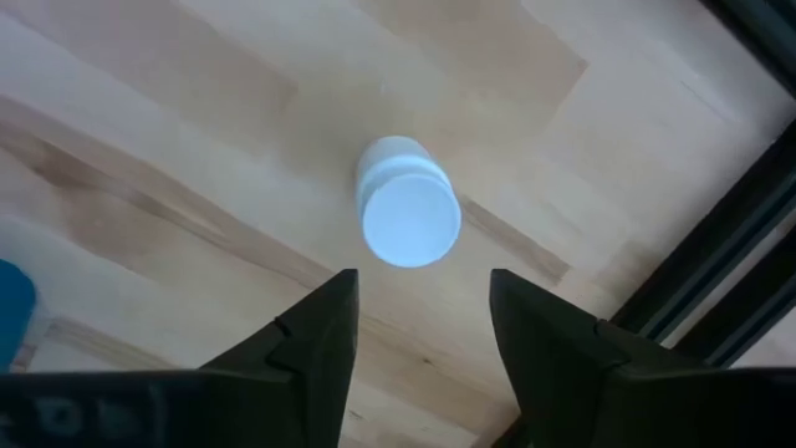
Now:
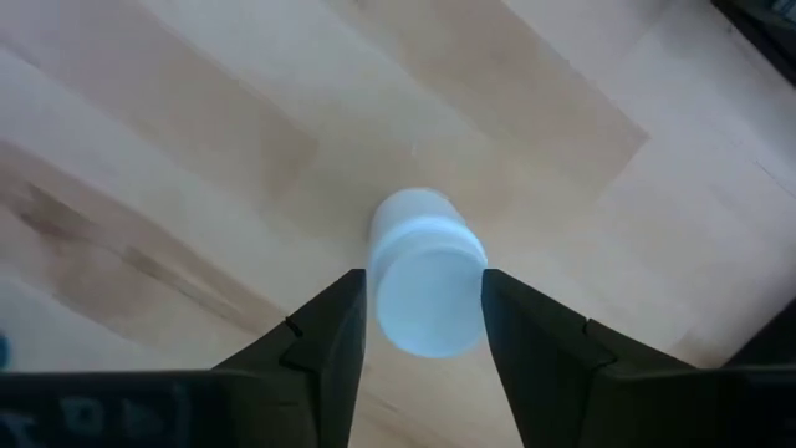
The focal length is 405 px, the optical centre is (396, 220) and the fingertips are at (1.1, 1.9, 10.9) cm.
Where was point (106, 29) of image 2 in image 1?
out of view
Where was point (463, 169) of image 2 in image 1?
[430, 110]
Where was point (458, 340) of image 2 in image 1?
[436, 248]
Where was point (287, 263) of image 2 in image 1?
[281, 200]
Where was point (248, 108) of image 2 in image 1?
[237, 63]
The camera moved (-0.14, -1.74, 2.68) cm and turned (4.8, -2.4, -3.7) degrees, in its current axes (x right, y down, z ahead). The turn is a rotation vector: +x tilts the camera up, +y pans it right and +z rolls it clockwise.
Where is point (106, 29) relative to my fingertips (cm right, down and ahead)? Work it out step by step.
Same point in image 1: out of view, so can't triangulate
Depth ~ 15.7 cm
Right of the camera ~ -11.4 cm
Down from the camera ~ -7.5 cm
From the fingertips = (right, down, depth) - fingertips = (-11.4, -7.5, 15.7) - (1.1, 1.9, 10.9) = (-12.5, -9.4, 4.8) cm
If I closed now, would that point be between the fingertips? no
